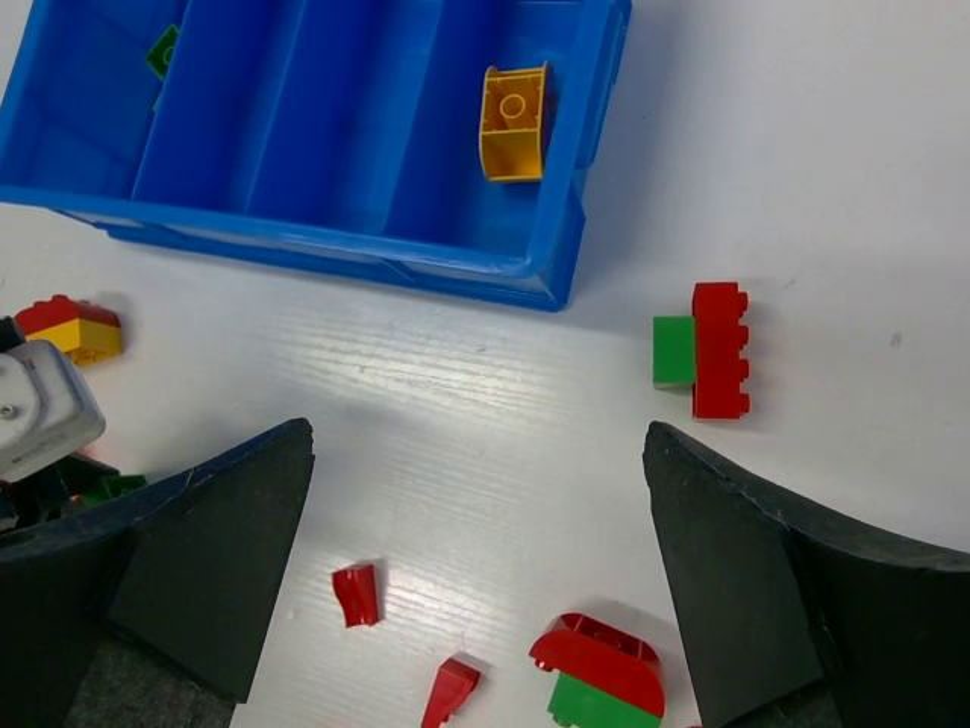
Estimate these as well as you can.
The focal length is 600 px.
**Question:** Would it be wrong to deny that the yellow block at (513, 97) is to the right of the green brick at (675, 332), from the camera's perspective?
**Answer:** No.

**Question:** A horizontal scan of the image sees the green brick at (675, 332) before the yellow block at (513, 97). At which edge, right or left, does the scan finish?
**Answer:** Left.

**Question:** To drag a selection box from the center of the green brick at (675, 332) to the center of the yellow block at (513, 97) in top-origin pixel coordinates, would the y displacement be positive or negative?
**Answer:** Negative.

